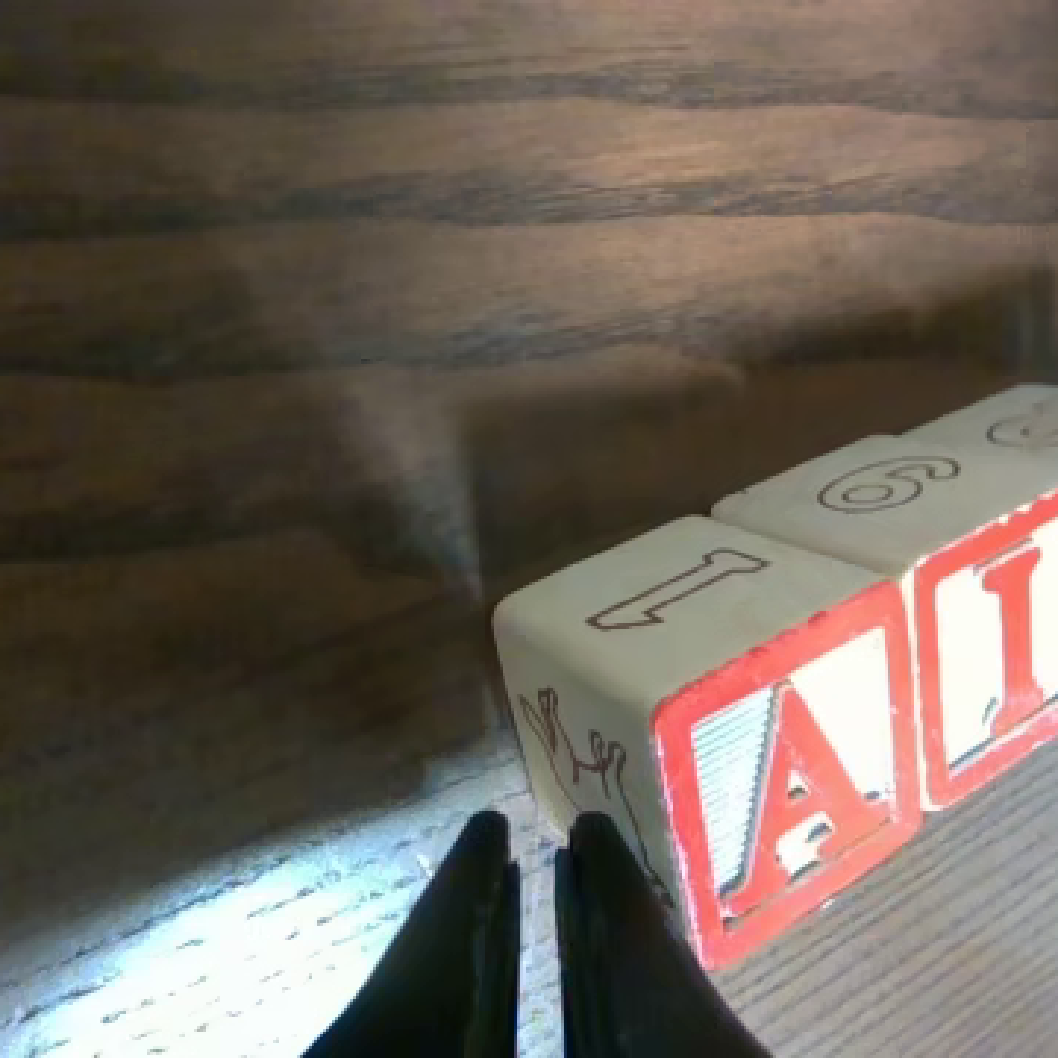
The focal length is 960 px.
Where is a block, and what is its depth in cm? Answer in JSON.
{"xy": [706, 650], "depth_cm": 8.3}
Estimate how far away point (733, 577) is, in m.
0.094
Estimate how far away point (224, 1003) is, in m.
0.098
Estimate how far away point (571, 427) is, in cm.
10.3
